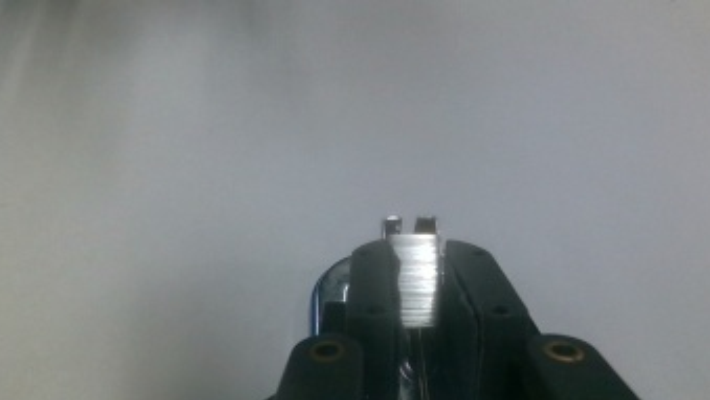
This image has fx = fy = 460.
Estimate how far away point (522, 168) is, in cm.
18.2
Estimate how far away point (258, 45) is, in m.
0.221
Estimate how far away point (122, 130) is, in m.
0.190
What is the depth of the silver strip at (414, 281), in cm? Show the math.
Real size ~ 2.1 cm
Edge pixels: (414, 233), (414, 327)
Size in pixels = 327 - 233 = 94 px
Distance = focal length * real size / size in pixels = 460 * 2.1 / 94 = 10.3 cm
